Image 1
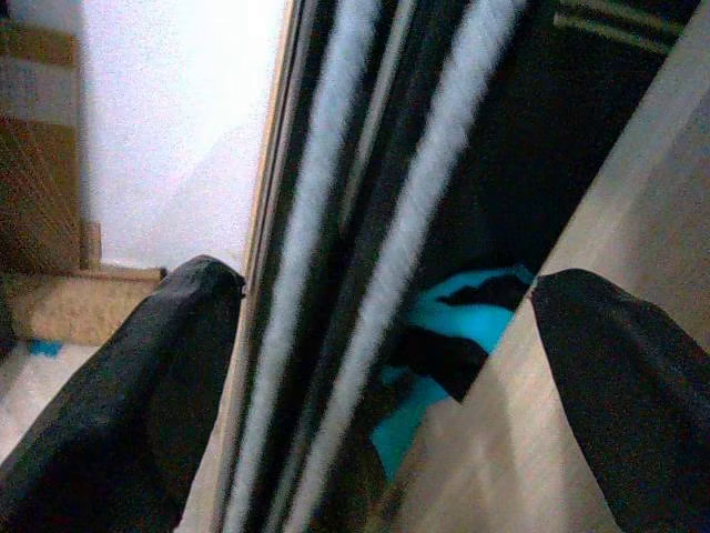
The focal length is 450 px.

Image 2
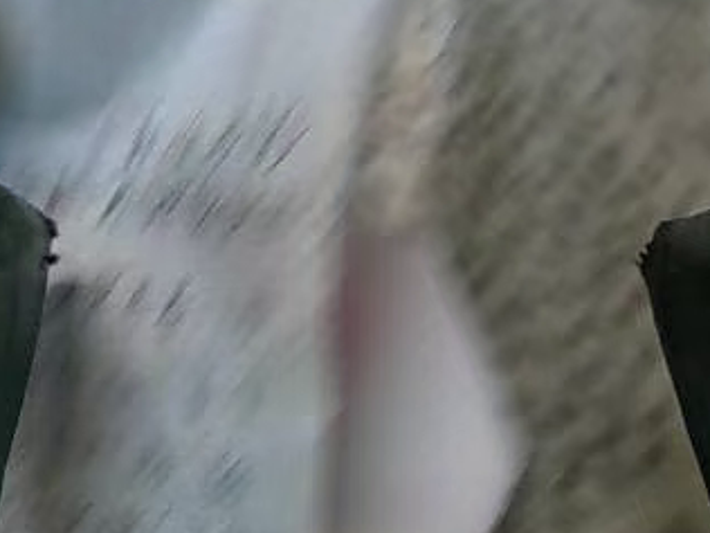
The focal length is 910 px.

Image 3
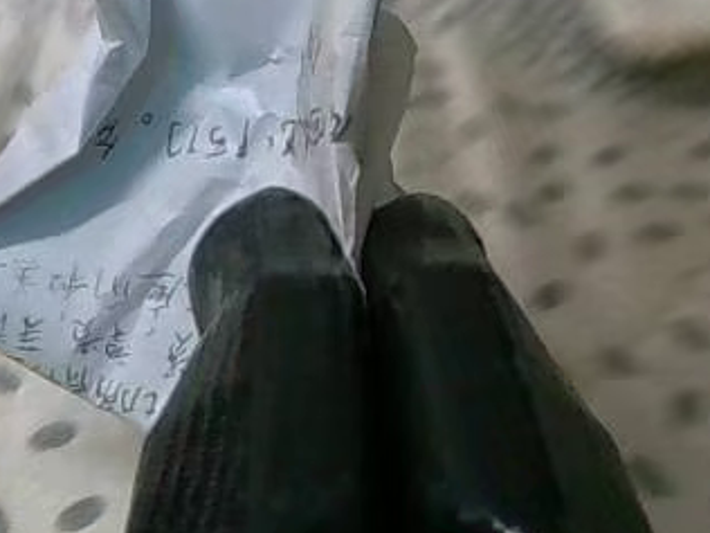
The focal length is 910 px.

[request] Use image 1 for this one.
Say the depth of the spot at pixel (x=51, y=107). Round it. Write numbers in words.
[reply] ninety-one centimetres
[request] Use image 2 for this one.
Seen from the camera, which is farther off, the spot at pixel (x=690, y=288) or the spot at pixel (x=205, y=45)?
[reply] the spot at pixel (x=205, y=45)
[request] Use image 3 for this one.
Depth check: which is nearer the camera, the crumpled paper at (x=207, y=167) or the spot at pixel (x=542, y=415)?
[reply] the spot at pixel (x=542, y=415)
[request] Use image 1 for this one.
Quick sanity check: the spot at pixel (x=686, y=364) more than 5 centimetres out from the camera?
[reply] yes
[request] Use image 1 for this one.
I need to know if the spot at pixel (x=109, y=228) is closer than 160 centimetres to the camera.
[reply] yes
